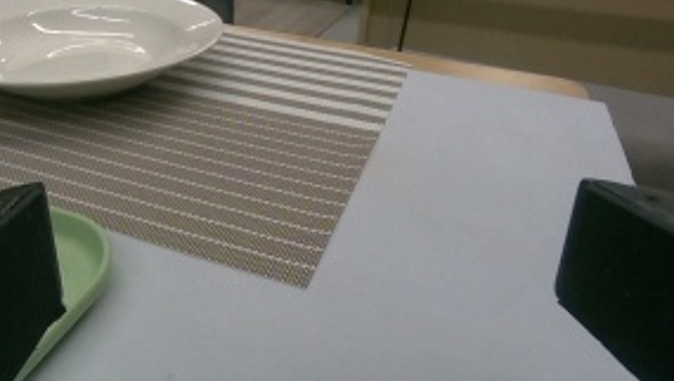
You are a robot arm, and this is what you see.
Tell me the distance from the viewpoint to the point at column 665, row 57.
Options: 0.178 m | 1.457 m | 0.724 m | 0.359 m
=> 1.457 m
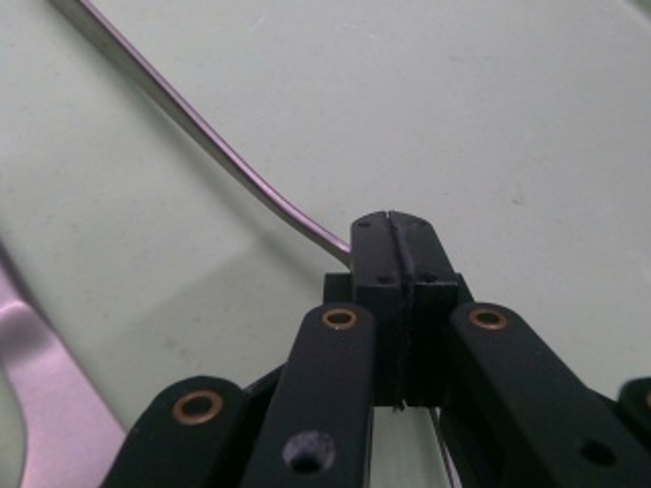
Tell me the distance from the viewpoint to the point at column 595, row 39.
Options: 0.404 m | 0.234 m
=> 0.234 m
